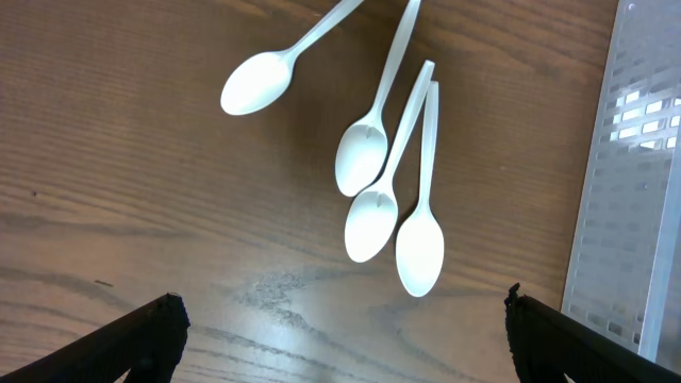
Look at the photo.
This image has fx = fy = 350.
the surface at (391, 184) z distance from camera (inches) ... 10.8
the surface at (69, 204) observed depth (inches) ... 10.4
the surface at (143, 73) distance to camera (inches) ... 10.6
